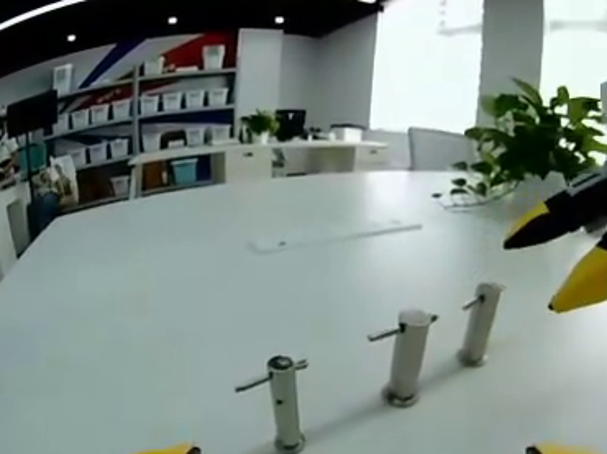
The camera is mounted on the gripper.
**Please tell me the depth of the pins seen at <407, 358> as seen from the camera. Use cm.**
19.0cm

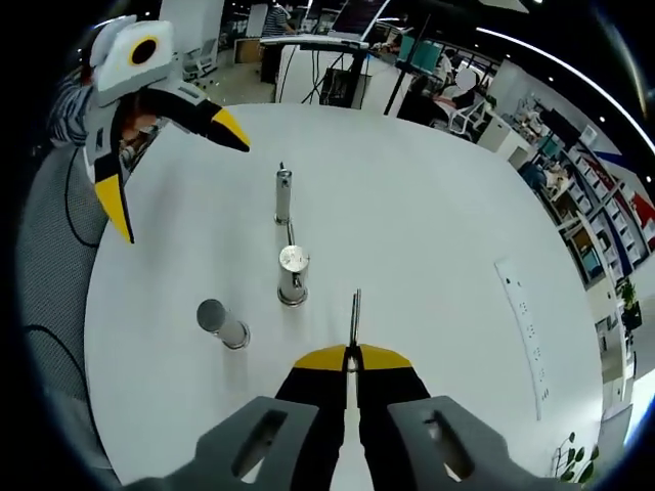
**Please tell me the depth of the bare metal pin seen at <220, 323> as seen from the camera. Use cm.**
10.2cm

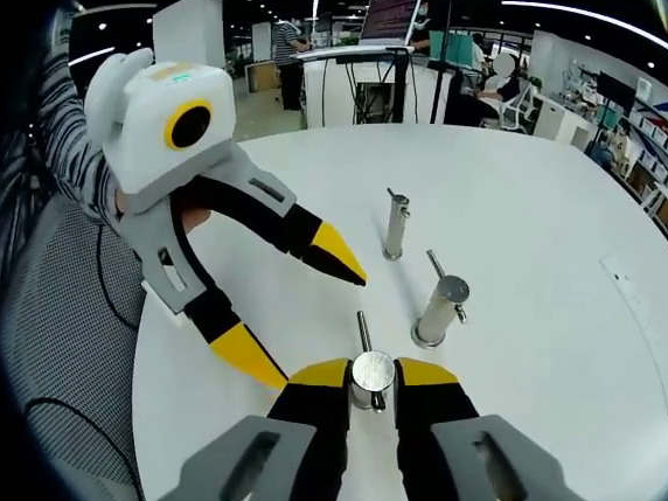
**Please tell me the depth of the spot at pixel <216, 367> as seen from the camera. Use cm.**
16.1cm

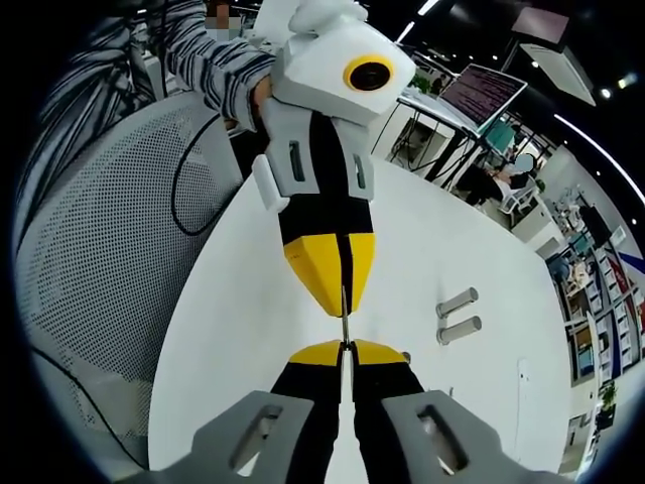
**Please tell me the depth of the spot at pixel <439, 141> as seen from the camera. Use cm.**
168.3cm

